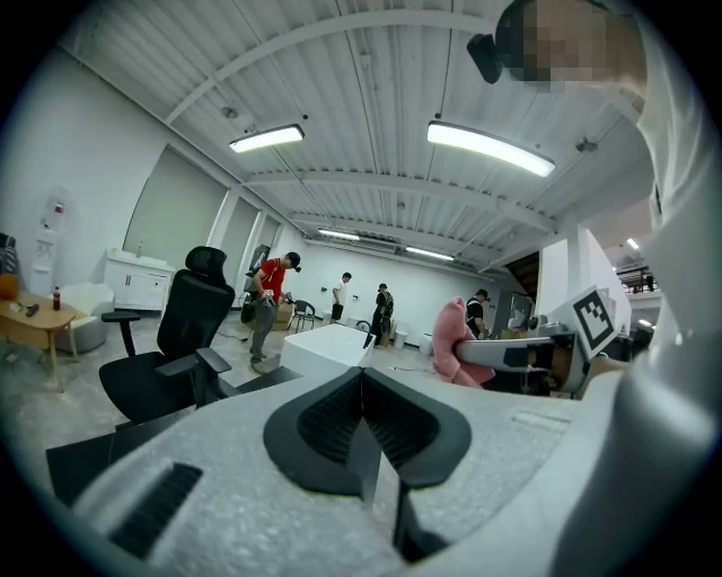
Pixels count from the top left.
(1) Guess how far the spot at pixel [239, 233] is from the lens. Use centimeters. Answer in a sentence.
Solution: Measured from the camera, the spot at pixel [239, 233] is 351.3 cm away.
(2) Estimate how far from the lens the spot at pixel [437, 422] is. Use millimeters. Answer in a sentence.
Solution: The estimated depth of the spot at pixel [437, 422] from the camera is 48 mm.
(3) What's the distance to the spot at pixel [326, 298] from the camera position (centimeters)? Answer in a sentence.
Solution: From where the picture was taken, the spot at pixel [326, 298] is about 521.2 cm away.
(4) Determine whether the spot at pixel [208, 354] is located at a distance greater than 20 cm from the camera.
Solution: yep
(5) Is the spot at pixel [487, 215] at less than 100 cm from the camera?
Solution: nope
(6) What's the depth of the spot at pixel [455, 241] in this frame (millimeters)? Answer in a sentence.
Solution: The spot at pixel [455, 241] appears at a camera distance of 3746 mm.
